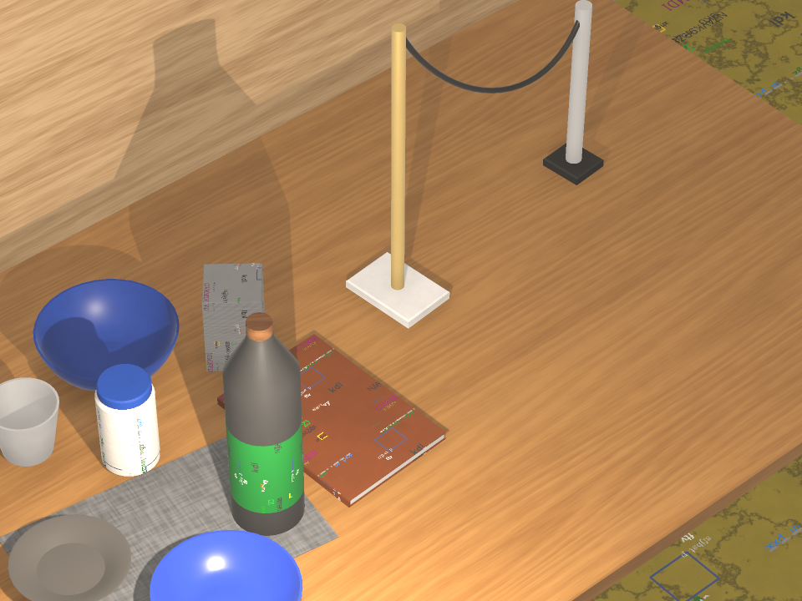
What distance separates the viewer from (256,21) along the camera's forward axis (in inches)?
140.05

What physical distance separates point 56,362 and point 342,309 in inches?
14.84

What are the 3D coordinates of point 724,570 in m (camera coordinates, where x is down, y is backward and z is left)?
(0.415, -3.893, -0.498)

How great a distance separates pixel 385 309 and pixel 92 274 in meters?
0.393

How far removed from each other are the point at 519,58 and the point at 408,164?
28.5cm

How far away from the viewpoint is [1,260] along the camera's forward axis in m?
3.475

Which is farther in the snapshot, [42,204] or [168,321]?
[42,204]

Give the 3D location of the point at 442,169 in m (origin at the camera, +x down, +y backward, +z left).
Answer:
(-0.181, -3.483, -0.057)

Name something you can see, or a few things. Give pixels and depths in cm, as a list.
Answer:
- bottle [264,431]: 287.5 cm
- box [228,307]: 312.1 cm

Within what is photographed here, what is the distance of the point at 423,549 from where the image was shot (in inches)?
117.55

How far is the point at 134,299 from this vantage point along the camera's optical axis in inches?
127.24

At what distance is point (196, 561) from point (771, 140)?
109.1 centimetres

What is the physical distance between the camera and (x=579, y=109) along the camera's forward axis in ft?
11.167

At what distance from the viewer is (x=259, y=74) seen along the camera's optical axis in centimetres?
362.5

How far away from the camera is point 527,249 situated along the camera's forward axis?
336.5 centimetres

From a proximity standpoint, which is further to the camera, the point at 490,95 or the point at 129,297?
the point at 490,95

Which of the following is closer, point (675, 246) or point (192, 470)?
point (192, 470)

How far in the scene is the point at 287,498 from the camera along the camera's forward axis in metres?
2.966
